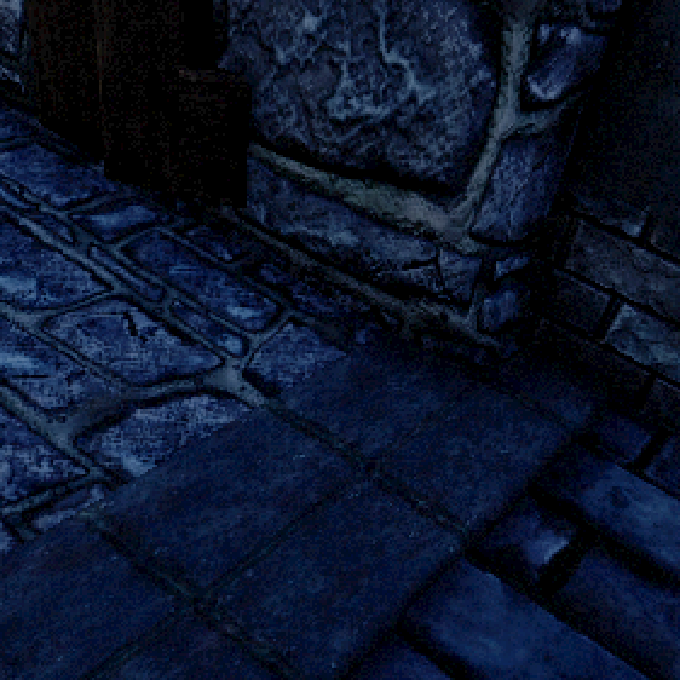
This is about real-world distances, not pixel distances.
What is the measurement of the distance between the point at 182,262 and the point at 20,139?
3.01 feet

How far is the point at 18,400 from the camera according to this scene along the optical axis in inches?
69.9

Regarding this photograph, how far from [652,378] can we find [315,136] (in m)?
1.11

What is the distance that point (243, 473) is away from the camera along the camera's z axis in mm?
1675

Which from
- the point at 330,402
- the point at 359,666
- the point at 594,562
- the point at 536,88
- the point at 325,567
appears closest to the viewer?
the point at 359,666

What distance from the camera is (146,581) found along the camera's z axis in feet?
4.59

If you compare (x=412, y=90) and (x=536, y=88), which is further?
(x=412, y=90)

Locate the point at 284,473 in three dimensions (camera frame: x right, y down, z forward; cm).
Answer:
(-12, 30, 169)

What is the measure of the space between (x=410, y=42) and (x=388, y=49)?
6cm

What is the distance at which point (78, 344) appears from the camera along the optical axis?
1.98 m

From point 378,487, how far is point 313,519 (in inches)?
7.2

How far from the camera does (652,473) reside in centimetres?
196

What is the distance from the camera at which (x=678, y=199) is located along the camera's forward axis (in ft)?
6.29

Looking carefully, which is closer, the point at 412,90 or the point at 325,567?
the point at 325,567

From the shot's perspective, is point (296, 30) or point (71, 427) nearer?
point (71, 427)

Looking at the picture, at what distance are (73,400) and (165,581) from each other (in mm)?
572

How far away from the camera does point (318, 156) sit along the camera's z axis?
2178mm

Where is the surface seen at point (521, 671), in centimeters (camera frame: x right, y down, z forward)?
(35, 64, 138)

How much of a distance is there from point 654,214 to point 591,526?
79 centimetres

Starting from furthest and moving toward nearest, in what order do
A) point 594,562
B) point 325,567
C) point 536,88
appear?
1. point 536,88
2. point 594,562
3. point 325,567

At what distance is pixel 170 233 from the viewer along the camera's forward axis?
2.51m

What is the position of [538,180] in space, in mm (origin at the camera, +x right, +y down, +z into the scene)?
(493, -372, 1979)

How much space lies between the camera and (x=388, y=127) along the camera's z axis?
6.58 feet
